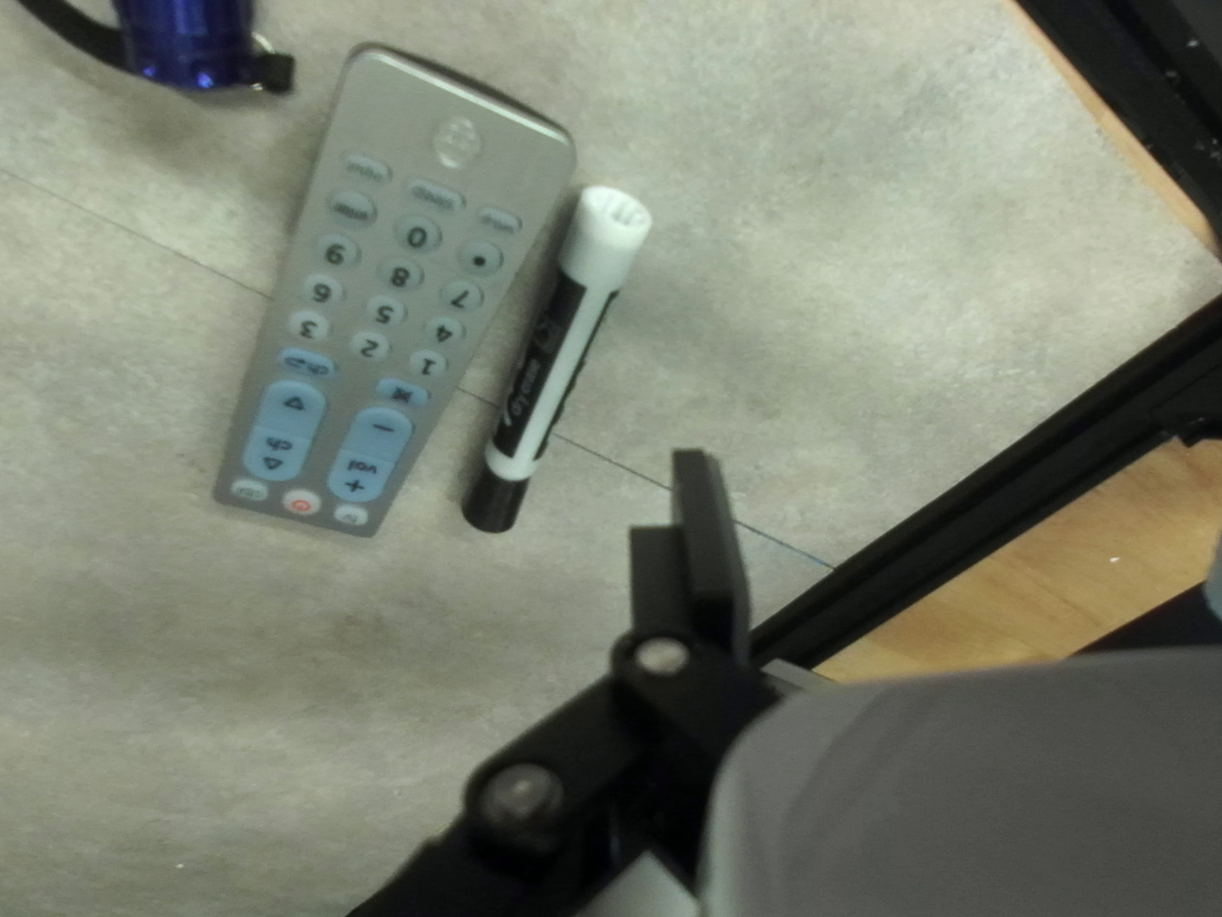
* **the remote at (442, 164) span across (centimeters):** 4.7
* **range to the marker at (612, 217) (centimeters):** 21.6
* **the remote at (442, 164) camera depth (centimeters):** 18.9
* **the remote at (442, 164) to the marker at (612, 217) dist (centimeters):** 4.4
